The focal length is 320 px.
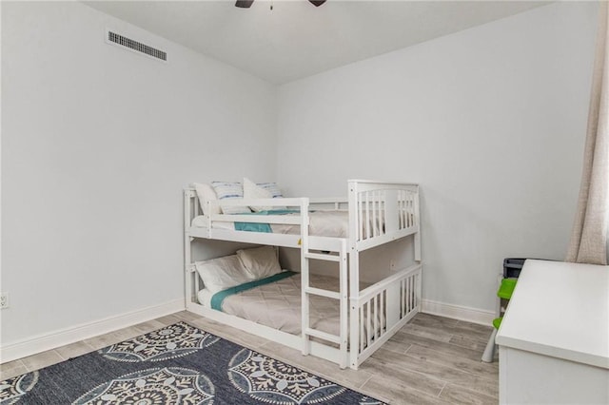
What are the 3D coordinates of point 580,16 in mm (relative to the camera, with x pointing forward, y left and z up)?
(2223, -1923, 1294)

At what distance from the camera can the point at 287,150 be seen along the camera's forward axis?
3877 millimetres

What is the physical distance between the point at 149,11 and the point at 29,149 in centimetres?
131

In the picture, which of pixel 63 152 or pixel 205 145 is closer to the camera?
pixel 63 152

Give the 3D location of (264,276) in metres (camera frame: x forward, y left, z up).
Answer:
(3.36, 0.42, -0.77)

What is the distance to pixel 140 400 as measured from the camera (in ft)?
5.32

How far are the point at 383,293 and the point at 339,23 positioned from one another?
84.1 inches

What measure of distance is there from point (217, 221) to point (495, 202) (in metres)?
2.28

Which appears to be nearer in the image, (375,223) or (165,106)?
(375,223)

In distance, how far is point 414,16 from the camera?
97.1 inches

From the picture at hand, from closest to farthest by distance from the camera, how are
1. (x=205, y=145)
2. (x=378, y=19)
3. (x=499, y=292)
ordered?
(x=499, y=292) → (x=378, y=19) → (x=205, y=145)

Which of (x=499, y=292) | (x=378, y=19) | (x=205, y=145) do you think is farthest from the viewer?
(x=205, y=145)

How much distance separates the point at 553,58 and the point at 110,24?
10.9ft

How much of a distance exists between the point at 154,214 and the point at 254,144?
141 cm

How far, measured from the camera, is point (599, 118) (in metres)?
1.71

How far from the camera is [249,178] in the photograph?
3645 millimetres

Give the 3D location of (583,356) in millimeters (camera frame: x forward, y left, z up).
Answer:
(639, -559, -309)

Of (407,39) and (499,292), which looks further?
(407,39)

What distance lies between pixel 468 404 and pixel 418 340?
2.38 feet

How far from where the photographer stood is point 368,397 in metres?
1.63

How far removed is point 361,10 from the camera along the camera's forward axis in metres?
2.40

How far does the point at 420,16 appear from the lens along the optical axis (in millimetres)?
2467

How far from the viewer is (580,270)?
1439mm
